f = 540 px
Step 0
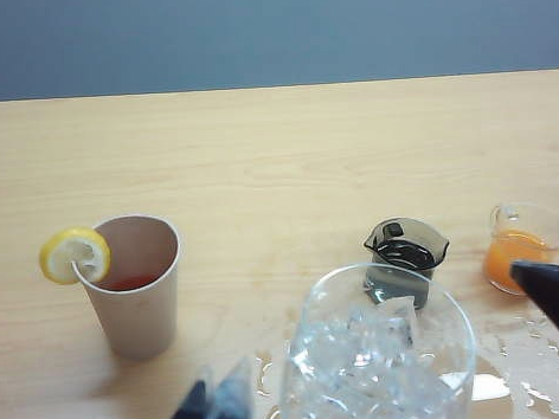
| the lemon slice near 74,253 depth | 363 mm |
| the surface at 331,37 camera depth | 1708 mm |
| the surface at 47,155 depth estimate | 602 mm |
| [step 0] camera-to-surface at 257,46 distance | 1684 mm |
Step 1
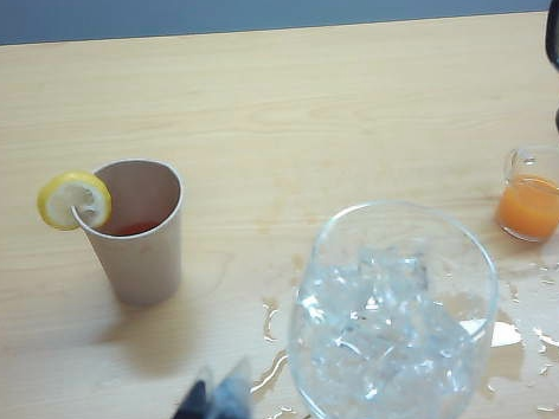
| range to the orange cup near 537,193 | 446 mm |
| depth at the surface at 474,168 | 530 mm |
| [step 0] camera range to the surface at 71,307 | 448 mm |
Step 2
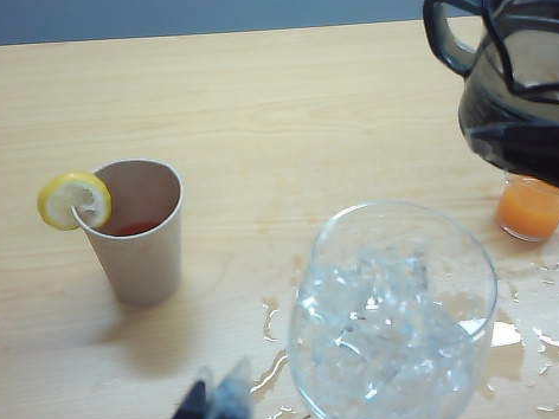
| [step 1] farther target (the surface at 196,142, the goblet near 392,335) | the surface at 196,142 |
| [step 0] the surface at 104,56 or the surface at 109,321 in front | the surface at 109,321 |
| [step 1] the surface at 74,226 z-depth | 354 mm |
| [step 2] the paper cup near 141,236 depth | 334 mm |
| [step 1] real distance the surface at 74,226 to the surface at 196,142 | 211 mm |
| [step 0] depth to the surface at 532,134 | 680 mm |
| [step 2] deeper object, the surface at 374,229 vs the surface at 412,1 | the surface at 412,1 |
